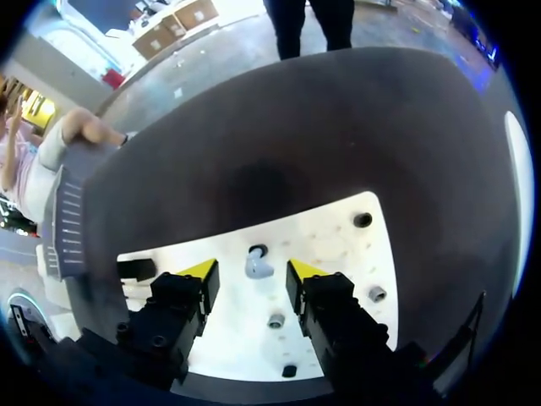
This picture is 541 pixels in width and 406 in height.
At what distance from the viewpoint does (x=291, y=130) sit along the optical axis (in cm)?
15.4

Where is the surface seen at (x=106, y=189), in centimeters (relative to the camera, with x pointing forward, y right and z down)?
(22.2, -26.0, -1.4)

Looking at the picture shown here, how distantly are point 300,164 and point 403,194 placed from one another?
0.314ft

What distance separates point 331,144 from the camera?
141 mm

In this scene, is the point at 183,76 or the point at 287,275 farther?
the point at 183,76

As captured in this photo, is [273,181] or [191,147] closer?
[273,181]

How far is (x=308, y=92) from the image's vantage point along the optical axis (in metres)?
0.159

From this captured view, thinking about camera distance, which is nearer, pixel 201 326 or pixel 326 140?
pixel 201 326

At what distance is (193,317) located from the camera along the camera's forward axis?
0.063 m

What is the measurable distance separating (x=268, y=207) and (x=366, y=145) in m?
0.102

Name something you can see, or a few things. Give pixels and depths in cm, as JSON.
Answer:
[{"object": "pale blue earbud", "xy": [258, 267], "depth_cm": 10.1}]

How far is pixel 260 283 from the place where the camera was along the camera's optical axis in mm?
127

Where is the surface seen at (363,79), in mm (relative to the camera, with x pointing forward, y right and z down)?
(145, 118, -133)

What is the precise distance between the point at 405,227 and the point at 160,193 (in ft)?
0.800

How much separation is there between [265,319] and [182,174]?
0.524 ft

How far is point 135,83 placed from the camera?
184.0 centimetres

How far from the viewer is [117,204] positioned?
0.203 m

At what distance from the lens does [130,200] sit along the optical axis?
0.194 metres
